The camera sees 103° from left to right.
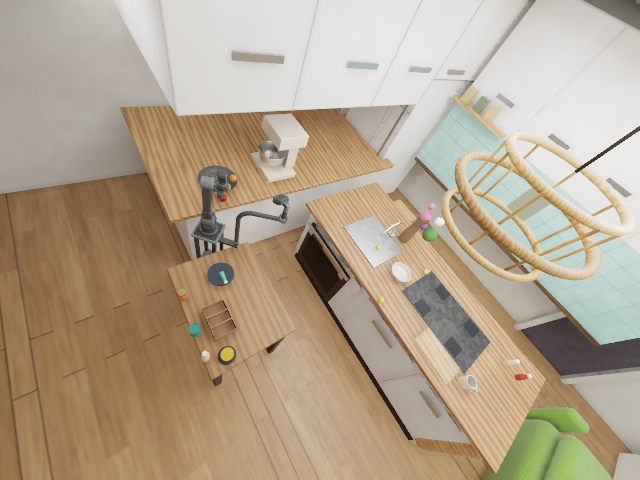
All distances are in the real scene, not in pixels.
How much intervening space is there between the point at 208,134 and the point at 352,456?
10.531ft

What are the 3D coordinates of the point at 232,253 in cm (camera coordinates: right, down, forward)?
(-67.7, 10.4, 195.7)

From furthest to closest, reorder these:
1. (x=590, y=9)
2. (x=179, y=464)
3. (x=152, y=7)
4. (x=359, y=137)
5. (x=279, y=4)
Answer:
1. (x=359, y=137)
2. (x=590, y=9)
3. (x=179, y=464)
4. (x=279, y=4)
5. (x=152, y=7)

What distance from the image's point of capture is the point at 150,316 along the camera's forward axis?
2.269m

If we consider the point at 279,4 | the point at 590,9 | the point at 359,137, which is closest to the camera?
the point at 279,4

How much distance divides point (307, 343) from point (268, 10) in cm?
254.8

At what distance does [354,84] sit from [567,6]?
1.865 metres

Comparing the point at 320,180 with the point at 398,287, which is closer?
the point at 398,287

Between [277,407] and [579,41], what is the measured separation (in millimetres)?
3918

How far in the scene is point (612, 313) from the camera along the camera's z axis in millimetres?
2384

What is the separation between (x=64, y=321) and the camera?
2.062 meters

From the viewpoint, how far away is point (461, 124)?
2.897m

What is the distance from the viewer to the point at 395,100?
2329mm

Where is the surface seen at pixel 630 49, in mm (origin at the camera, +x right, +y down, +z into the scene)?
(2282, -1400, 1858)

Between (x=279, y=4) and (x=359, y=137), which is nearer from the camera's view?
(x=279, y=4)

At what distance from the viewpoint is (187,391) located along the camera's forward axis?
2.062 meters

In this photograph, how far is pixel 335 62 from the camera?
166.1 cm

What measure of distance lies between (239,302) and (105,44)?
2.312 metres

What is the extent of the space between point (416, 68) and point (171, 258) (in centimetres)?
288.5

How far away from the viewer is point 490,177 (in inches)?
111.51

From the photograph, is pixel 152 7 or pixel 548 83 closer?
pixel 152 7

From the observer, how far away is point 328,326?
8.966 ft

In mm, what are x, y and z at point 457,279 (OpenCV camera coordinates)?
(1334, 383, 2454)
